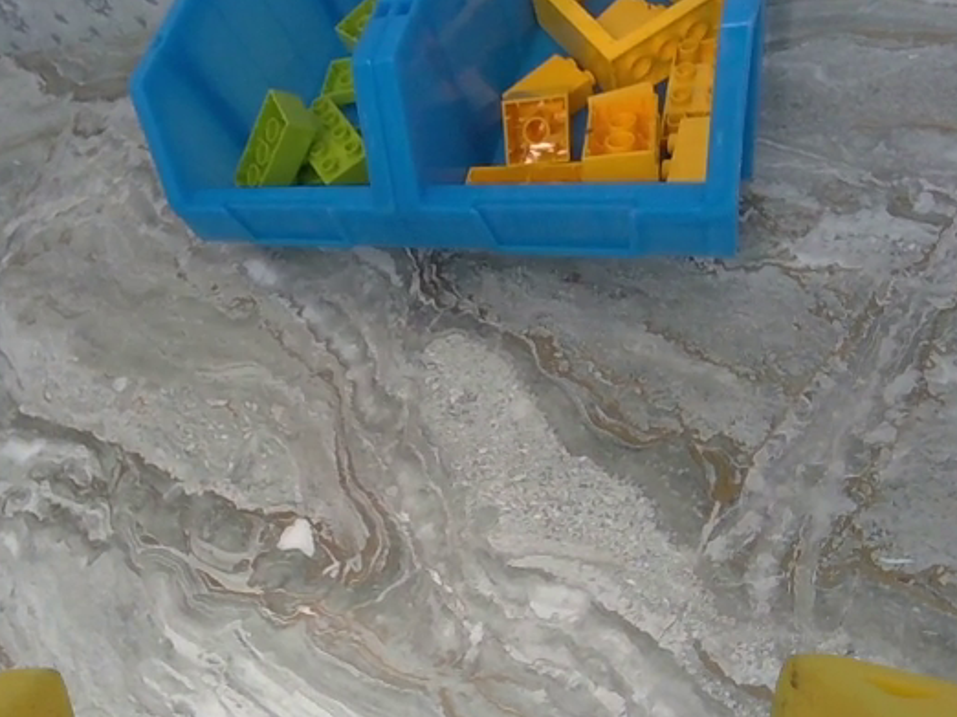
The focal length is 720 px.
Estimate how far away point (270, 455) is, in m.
0.386
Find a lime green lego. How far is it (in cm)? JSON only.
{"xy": [285, 129], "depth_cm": 39.3}
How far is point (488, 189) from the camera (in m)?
0.328
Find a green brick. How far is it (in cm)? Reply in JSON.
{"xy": [336, 85], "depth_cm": 45.7}
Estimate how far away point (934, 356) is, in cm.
28.2
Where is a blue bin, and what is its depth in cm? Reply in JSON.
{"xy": [442, 48], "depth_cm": 34.3}
